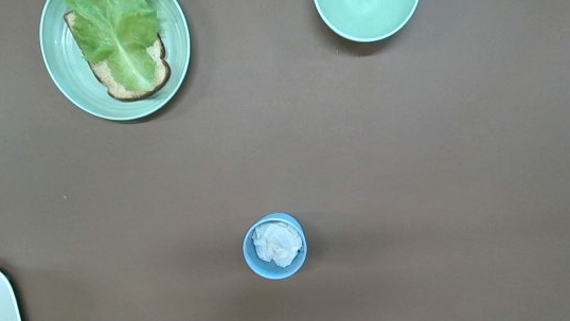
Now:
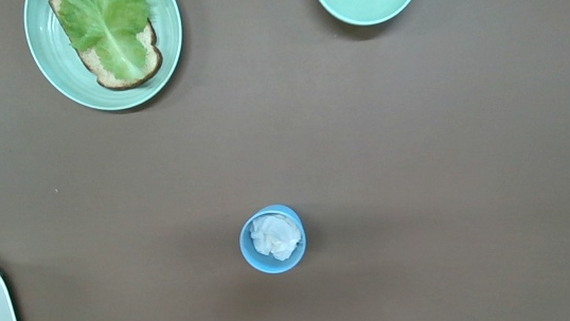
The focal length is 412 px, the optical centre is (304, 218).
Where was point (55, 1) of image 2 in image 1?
[70, 16]
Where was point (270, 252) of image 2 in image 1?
[272, 259]
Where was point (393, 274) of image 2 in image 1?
[391, 283]
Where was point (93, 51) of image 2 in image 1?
[105, 64]
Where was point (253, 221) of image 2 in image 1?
[256, 229]
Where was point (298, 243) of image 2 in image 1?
[299, 250]
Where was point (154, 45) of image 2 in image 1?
[163, 58]
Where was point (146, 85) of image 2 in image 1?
[155, 96]
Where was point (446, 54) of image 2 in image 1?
[443, 70]
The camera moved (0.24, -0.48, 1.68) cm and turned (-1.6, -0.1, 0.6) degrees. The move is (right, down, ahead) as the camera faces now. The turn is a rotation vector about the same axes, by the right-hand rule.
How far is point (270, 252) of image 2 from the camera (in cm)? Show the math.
Match in image 1: (272, 259)
Lens distortion: small
Corrected for the turn = (272, 259) rotated by (1.6, 0.1, -0.6) degrees = (273, 248)
Shift in y = 248 - 252 = -4 px, too small to triangulate
Estimated depth: about 54.8 cm
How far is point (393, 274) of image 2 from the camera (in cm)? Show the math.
Match in image 1: (391, 283)
Lens distortion: small
Corrected for the turn = (391, 283) rotated by (1.6, 0.1, -0.6) degrees = (392, 270)
Shift in y = 270 - 274 = -4 px, too small to triangulate
Estimated depth: about 61.0 cm
